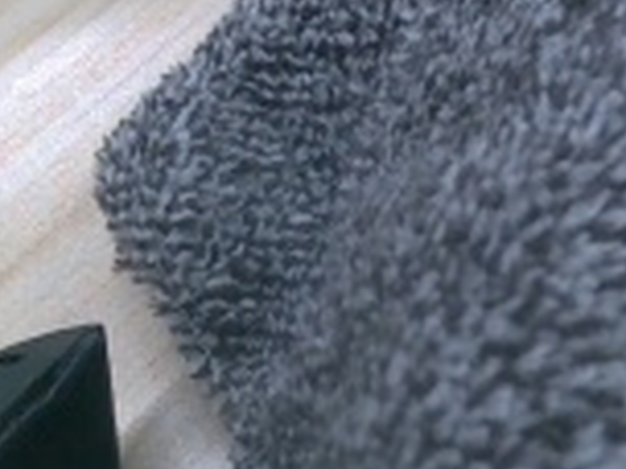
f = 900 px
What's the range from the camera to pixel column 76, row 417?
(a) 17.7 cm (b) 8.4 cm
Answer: (b)
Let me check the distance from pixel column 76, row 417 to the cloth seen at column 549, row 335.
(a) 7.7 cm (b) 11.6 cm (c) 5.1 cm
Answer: (c)
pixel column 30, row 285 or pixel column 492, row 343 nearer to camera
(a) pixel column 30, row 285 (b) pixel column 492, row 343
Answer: (b)
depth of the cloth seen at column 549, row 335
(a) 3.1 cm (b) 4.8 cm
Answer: (b)
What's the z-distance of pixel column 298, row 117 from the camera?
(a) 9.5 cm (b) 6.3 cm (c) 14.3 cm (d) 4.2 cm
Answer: (a)
